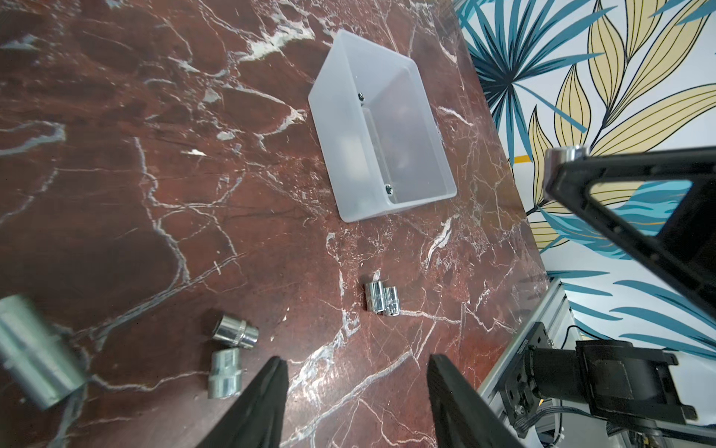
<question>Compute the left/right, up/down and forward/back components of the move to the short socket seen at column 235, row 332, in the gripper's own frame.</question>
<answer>Left: 76 mm, down: 39 mm and forward: 49 mm</answer>
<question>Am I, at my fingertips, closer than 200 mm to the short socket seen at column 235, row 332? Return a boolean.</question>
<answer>True</answer>
